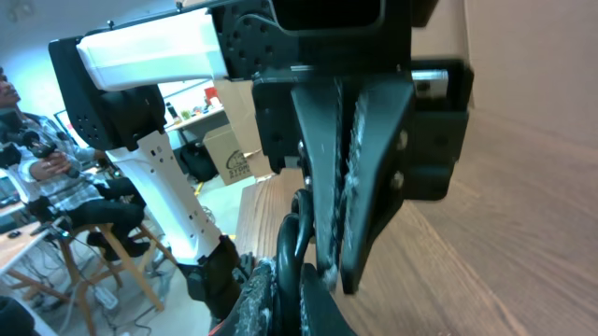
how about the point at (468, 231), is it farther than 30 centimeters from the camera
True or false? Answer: true
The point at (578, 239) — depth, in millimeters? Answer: 448 millimeters
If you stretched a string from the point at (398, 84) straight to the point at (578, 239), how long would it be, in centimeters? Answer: 52.3 centimeters
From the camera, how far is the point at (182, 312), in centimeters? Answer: 181.7 centimeters
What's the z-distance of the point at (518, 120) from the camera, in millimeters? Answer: 805 millimeters
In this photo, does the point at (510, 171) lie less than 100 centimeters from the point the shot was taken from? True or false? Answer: true
